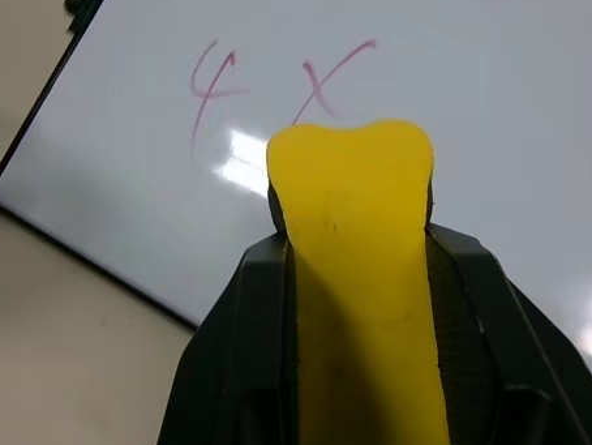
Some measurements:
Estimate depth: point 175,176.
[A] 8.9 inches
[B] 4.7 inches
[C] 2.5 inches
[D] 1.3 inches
A
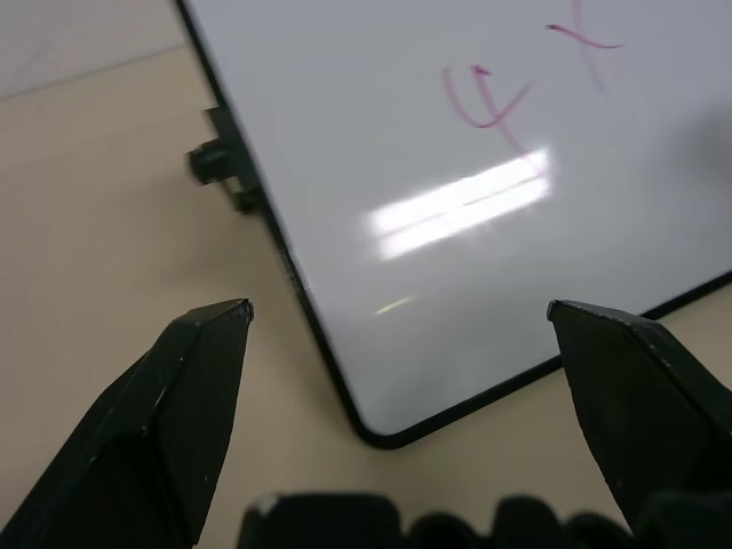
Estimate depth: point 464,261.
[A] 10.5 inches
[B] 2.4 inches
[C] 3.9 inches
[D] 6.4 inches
D
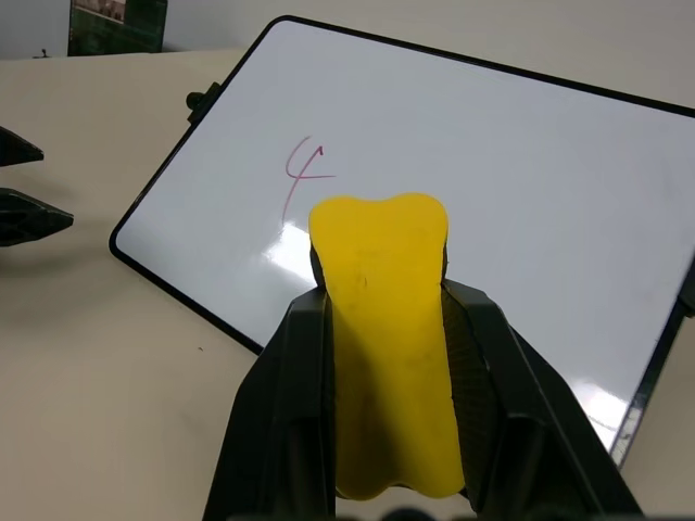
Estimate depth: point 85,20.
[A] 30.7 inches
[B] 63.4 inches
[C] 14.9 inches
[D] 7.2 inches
A
